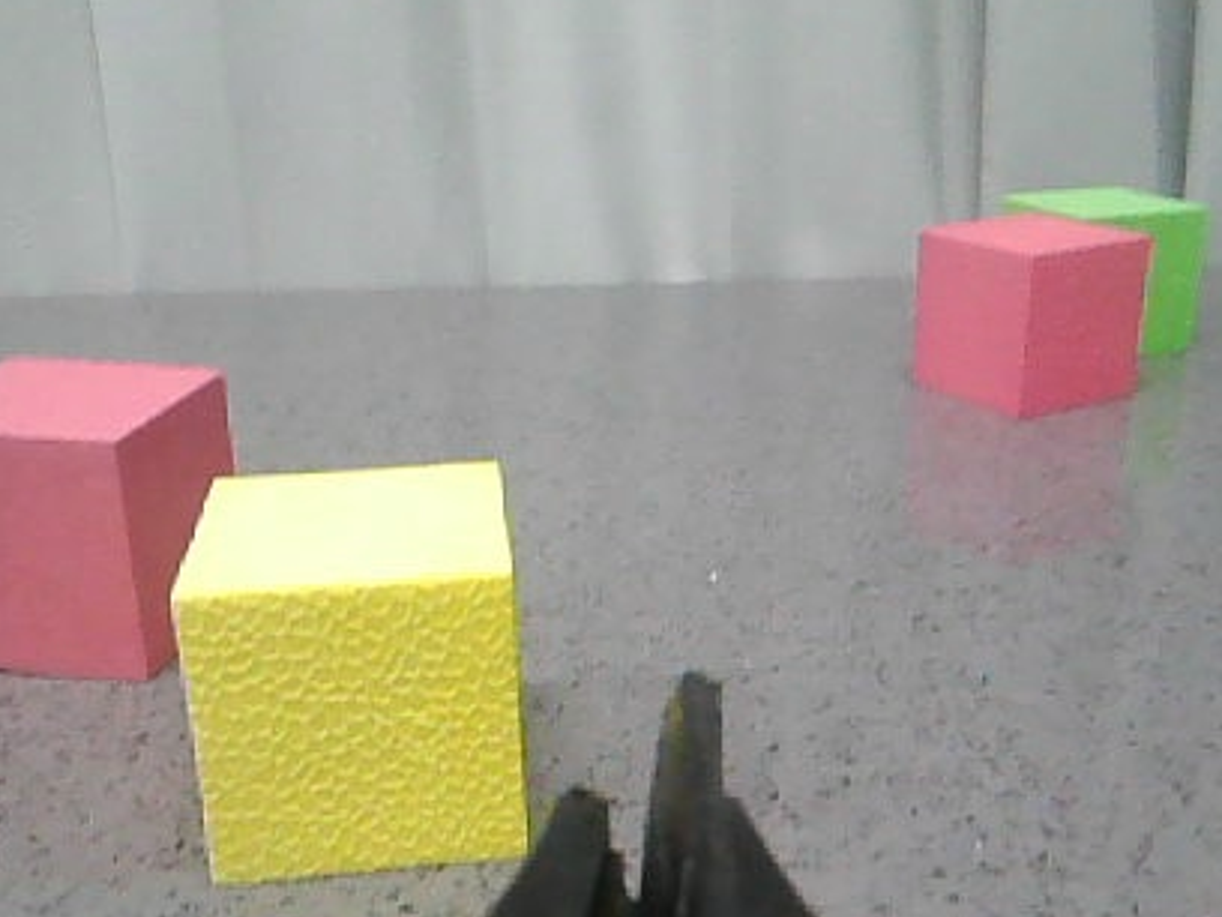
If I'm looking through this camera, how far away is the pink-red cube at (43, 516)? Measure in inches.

Depth: 13.6 inches.

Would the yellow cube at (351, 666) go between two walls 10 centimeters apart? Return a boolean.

true

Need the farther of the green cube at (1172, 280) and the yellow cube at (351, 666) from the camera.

I think the green cube.

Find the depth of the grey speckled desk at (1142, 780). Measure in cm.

The camera is 31.0 centimeters from the grey speckled desk at (1142, 780).

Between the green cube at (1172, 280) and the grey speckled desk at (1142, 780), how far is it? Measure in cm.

I'd say 36.1 centimeters.

